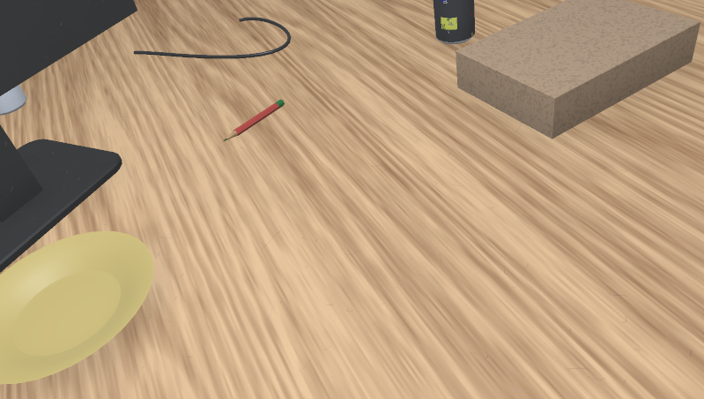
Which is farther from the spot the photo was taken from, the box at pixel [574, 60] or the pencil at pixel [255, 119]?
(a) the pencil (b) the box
(a) the pencil
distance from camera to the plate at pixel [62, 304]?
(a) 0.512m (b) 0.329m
(a) 0.512m
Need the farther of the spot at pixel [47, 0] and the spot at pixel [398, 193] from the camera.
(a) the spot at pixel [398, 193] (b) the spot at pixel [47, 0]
(b) the spot at pixel [47, 0]
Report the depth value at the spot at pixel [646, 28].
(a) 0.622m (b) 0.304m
(a) 0.622m
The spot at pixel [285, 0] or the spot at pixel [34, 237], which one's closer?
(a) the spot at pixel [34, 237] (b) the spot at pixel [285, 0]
(a) the spot at pixel [34, 237]
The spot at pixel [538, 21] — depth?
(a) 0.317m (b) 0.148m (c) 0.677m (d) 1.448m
(c) 0.677m
